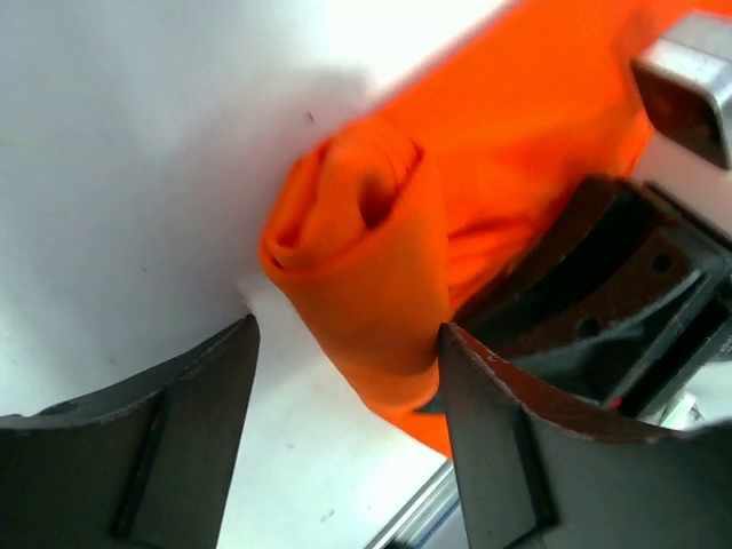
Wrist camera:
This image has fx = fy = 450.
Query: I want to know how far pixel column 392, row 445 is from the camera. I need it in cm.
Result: Pixel column 392, row 445 appears at a camera distance of 26.7 cm.
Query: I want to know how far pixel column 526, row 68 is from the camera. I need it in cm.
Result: Pixel column 526, row 68 appears at a camera distance of 15.9 cm.
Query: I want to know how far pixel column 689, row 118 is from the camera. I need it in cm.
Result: Pixel column 689, row 118 appears at a camera distance of 14.9 cm.
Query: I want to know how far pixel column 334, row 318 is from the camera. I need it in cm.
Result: Pixel column 334, row 318 appears at a camera distance of 13.3 cm.
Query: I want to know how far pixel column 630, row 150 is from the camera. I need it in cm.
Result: Pixel column 630, row 150 appears at a camera distance of 19.2 cm.
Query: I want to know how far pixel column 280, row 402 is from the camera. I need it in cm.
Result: Pixel column 280, row 402 appears at a camera distance of 18.4 cm.
